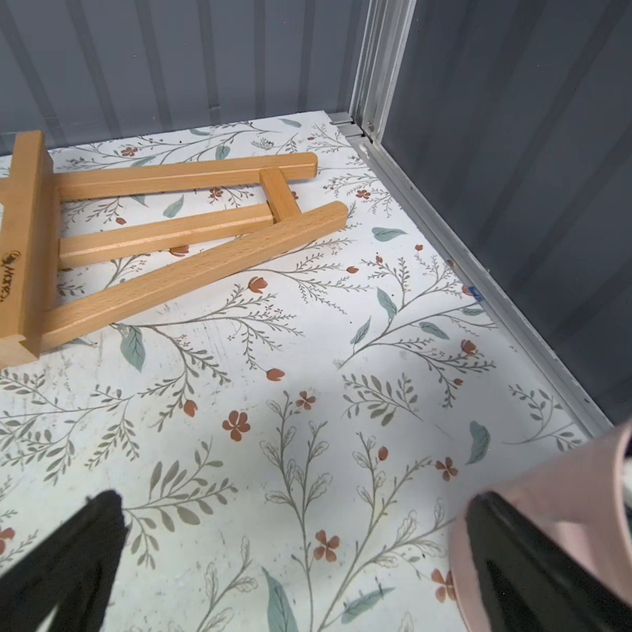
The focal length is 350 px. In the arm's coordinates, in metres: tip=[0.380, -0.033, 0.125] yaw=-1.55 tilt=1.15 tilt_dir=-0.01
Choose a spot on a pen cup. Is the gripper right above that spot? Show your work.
Pen cup: at (578, 520)
Spot straight below the gripper: (287, 563)
Offset right in the image ≈ 0.087 m
Offset up in the image ≈ 0.002 m
Image right, in the arm's axes = (cos(yaw), sin(yaw)) = (cos(-1.55), sin(-1.55)) = (0.021, -1.000)
Image up, in the arm's axes = (-sin(yaw), cos(yaw)) = (1.000, 0.021)
Move = offset right × image right + offset up × image up = 0.087 × (0.021, -1.000) + 0.002 × (1.000, 0.021) = (0.004, -0.087) m
Target = tip + move = (0.380, -0.033) + (0.004, -0.087) = (0.384, -0.120) m
Length of the move = √(0.004² + (-0.087)²) = 0.087 m
Lined up (within 0.02 m)? 0.087 ≥ 0.02, so no
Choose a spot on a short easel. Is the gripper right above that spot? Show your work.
Short easel: at (152, 236)
Spot straight below the gripper: (287, 563)
Offset right in the image ≈ -0.117 m
Offset up in the image ≈ 0.200 m
Image right, in the arm's axes = (cos(yaw), sin(yaw)) = (cos(-1.55), sin(-1.55)) = (0.021, -1.000)
Image up, in the arm's axes = (-sin(yaw), cos(yaw)) = (1.000, 0.021)
Move = offset right × image right + offset up × image up = -0.117 × (0.021, -1.000) + 0.200 × (1.000, 0.021) = (0.198, 0.121) m
Target = tip + move = (0.380, -0.033) + (0.198, 0.121) = (0.578, 0.088) m
Length of the move = √(0.198² + 0.121²) = 0.232 m
Lined up (within 0.02 m)? 0.232 ≥ 0.02, so no
